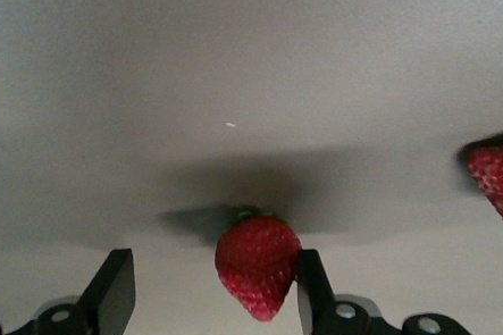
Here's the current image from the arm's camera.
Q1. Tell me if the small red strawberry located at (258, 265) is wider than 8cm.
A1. no

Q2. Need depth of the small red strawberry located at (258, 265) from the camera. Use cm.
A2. roughly 14.6cm

